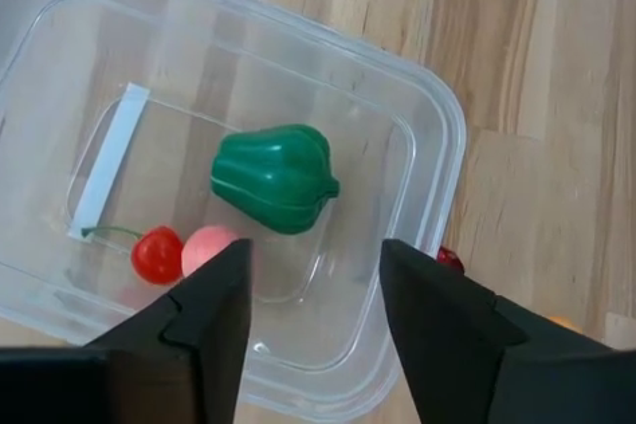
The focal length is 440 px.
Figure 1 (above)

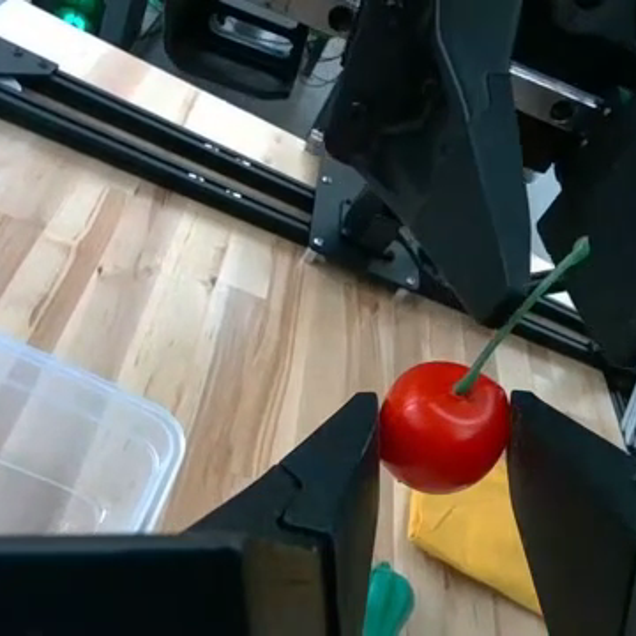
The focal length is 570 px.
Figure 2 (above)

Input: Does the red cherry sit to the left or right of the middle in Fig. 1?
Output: left
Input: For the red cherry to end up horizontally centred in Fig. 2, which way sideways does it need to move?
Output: left
